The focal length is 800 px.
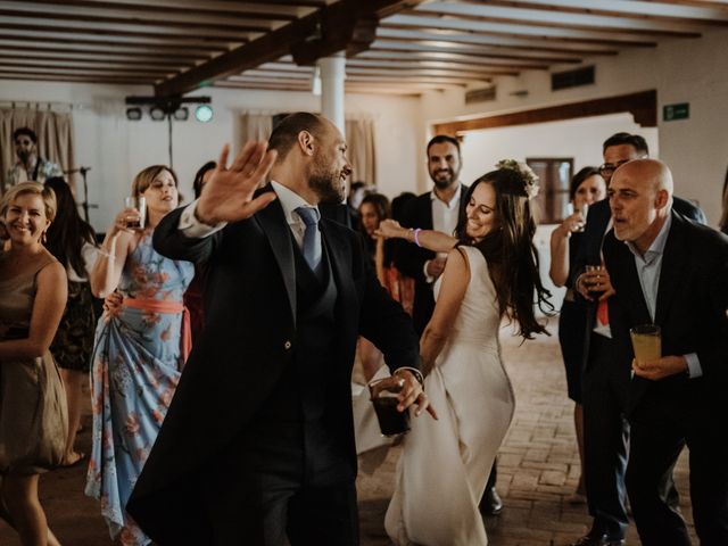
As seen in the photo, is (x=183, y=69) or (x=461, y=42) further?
(x=183, y=69)

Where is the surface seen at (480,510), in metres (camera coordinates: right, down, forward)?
(0.57, 1.16, 3.88)

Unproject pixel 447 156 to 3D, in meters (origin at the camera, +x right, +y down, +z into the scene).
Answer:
(0.47, -0.65, 4.45)

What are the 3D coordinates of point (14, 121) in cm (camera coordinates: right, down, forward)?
(-505, -219, 1148)

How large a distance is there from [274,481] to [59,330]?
373 centimetres

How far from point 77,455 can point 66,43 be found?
5.61 meters

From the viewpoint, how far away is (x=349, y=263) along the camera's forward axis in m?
2.10

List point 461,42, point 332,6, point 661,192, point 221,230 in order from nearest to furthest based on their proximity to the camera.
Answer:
point 221,230 → point 661,192 → point 332,6 → point 461,42

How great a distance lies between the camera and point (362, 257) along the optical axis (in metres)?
2.17

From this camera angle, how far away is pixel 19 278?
2895 mm

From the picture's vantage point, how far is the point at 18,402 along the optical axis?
2824 mm

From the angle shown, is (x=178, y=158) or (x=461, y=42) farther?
(x=178, y=158)

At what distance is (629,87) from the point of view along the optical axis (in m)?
9.68

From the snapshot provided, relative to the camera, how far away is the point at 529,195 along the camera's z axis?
3.16 meters

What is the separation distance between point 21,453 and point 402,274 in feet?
8.54

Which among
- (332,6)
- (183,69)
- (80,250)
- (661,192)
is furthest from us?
(183,69)

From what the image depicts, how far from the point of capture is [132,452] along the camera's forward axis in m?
3.46

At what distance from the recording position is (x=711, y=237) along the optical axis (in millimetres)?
2592

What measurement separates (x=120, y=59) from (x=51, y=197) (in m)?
7.42

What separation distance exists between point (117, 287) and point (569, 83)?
8.42 metres

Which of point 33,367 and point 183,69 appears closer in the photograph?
point 33,367

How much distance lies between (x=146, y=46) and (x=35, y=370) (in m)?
6.92

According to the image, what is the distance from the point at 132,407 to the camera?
3.47m
